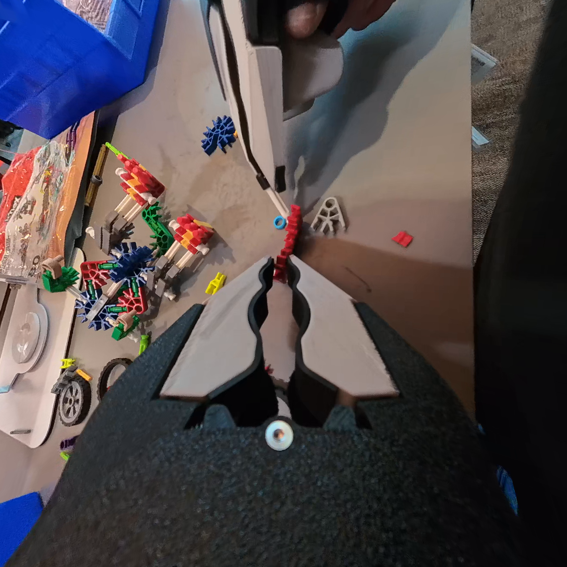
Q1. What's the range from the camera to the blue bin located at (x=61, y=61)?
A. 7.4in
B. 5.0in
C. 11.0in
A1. C. 11.0in

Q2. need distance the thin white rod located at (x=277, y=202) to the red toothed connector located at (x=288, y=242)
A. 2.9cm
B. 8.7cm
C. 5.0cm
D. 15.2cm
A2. A. 2.9cm

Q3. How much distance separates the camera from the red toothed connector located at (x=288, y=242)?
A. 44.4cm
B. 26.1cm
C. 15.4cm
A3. C. 15.4cm

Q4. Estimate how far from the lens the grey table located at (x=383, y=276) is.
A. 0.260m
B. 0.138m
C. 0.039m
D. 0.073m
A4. B. 0.138m

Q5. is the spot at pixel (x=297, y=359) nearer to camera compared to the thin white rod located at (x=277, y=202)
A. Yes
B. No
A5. A. Yes

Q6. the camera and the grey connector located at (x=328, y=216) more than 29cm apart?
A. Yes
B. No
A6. B. No

